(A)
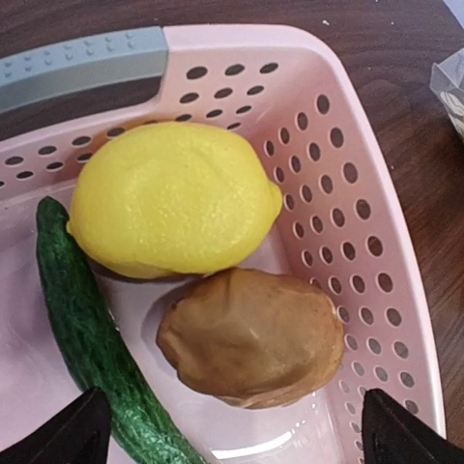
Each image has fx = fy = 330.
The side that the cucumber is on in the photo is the left.
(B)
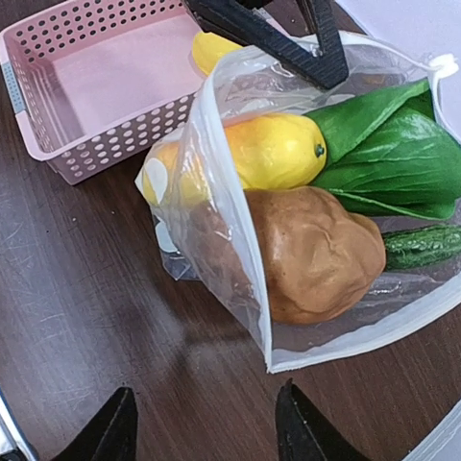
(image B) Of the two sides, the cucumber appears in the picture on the right.
